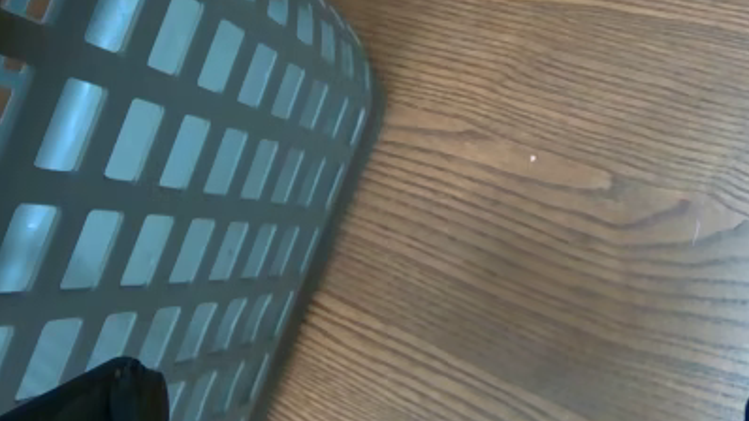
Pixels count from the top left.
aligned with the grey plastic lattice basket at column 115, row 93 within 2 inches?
no
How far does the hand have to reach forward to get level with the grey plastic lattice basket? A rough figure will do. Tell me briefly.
Approx. 4 inches.
